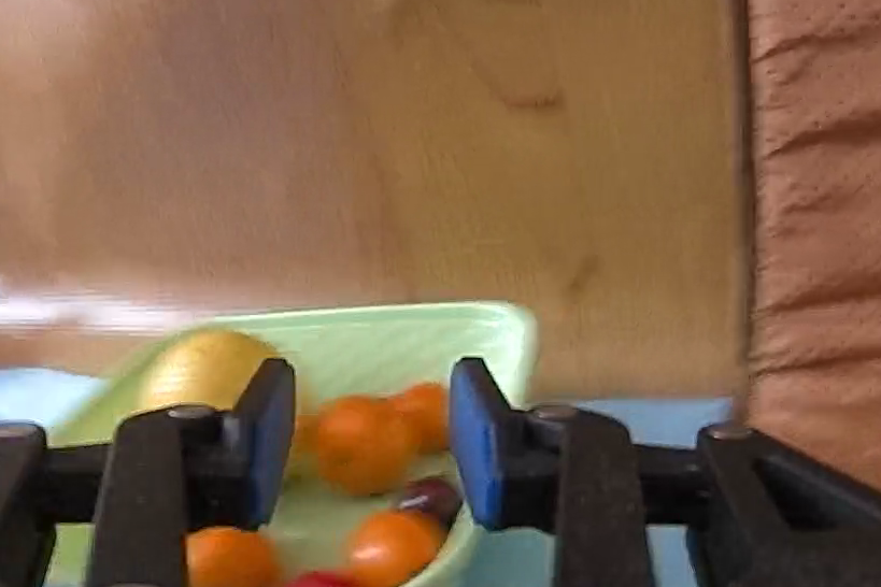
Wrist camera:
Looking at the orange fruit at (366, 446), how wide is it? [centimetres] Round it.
4 centimetres
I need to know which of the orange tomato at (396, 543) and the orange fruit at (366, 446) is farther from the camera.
The orange fruit
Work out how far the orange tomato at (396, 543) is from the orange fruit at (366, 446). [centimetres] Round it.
6 centimetres
